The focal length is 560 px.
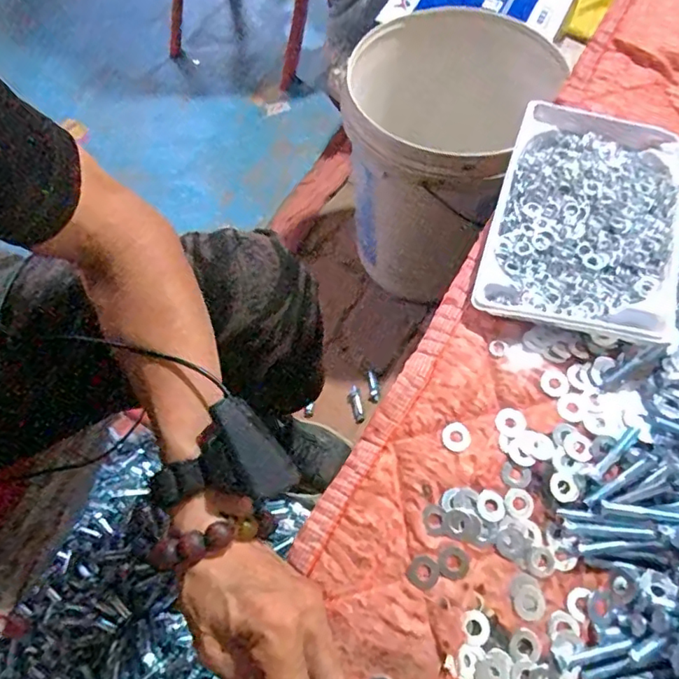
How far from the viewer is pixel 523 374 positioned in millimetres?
451

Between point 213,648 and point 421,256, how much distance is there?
2.189 feet

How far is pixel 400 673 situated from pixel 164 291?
301 millimetres

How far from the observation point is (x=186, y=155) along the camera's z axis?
4.049 feet

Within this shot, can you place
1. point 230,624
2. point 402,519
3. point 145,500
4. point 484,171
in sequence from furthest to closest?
point 145,500
point 484,171
point 402,519
point 230,624

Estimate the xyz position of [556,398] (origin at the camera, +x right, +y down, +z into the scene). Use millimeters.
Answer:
(172, 47, 443)

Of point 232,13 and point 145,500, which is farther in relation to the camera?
point 232,13

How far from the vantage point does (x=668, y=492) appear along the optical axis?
1.262 ft

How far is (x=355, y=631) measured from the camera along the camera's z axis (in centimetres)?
37.5

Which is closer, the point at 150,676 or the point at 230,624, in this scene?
the point at 230,624

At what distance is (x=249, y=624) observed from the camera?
321mm

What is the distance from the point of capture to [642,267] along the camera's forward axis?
0.461 m

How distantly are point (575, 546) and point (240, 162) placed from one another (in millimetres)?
1048

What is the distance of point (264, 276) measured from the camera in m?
0.446

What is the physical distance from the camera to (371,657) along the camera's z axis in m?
0.369

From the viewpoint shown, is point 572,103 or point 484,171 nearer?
point 572,103

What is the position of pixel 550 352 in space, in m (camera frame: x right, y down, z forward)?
(0.174, 0.011, 0.459)

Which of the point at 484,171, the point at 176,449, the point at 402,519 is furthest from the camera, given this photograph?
the point at 484,171

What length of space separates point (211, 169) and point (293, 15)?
36.3cm

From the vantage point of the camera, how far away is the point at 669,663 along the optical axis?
347 millimetres

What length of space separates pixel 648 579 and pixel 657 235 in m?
0.274

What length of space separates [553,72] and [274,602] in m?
0.750

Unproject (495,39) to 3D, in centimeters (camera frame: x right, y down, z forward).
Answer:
(22.3, -42.9, 79.7)
